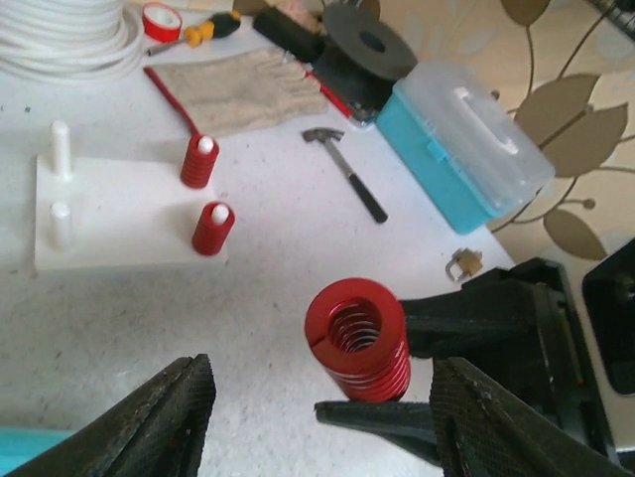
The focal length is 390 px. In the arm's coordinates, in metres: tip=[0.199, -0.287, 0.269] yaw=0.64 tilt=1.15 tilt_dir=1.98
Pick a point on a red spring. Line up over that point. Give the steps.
Red spring: at (355, 320)
Where the gripper would land: below the picture
Gap right in the picture ~ 0.020 m
Gap up in the picture ~ 0.029 m
Picture right, in the arm's axes = (cos(yaw), sin(yaw)) = (cos(0.64), sin(0.64)) = (0.802, 0.597)
Picture up, in the arm's axes = (-sin(yaw), cos(yaw)) = (-0.597, 0.802)
Move = gap right * picture right + gap up * picture up = 0.020 * (0.802, 0.597) + 0.029 * (-0.597, 0.802) = (-0.001, 0.035) m
New position = tip + move = (0.199, -0.287) + (-0.001, 0.035) = (0.198, -0.252) m
Distance to move = sqrt((-0.001)**2 + 0.035**2) = 0.035 m
Lined up before moving (within 0.02 m)? 0.035 >= 0.02, so no
